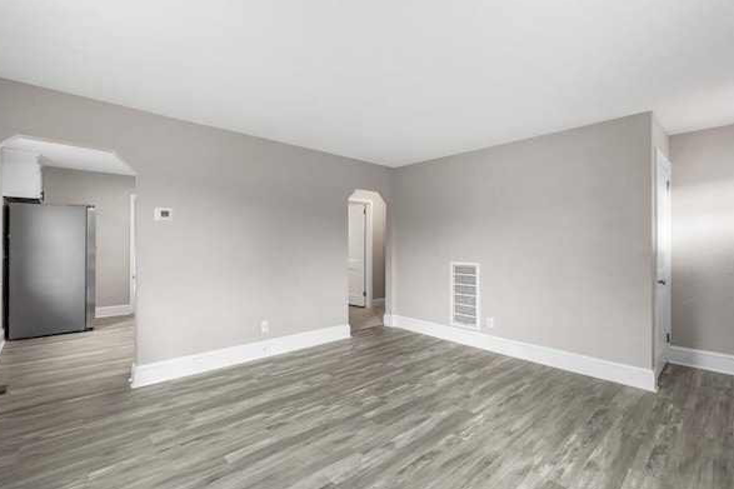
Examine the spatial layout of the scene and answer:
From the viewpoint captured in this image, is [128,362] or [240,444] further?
[128,362]

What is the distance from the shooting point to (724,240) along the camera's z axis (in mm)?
3645

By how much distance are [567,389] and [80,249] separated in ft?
22.5

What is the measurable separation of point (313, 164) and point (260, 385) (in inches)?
112

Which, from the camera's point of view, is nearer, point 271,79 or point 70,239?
point 271,79

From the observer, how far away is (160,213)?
3.35m

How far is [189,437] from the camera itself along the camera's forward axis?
2.39m

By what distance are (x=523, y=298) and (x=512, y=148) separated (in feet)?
6.16

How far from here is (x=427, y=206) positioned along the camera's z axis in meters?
5.22

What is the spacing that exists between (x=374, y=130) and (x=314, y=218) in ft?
4.85

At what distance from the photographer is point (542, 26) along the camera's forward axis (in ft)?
6.40

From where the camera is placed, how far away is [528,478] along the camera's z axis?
201 centimetres

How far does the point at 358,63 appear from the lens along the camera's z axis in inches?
92.6

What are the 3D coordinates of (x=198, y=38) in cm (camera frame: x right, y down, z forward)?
(-105, -128, 206)

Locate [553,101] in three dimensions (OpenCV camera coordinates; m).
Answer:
(1.67, -1.28, 3.03)

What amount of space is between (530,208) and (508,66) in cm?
212

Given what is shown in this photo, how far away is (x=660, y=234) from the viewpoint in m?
3.66

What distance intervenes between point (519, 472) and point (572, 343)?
214 cm

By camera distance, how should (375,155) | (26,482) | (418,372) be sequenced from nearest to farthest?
(26,482)
(418,372)
(375,155)

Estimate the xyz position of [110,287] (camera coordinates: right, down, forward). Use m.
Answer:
(-4.96, 0.82, 6.42)

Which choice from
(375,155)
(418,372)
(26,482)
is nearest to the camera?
(26,482)

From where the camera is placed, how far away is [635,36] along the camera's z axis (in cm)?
207

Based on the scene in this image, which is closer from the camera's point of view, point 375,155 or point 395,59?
point 395,59
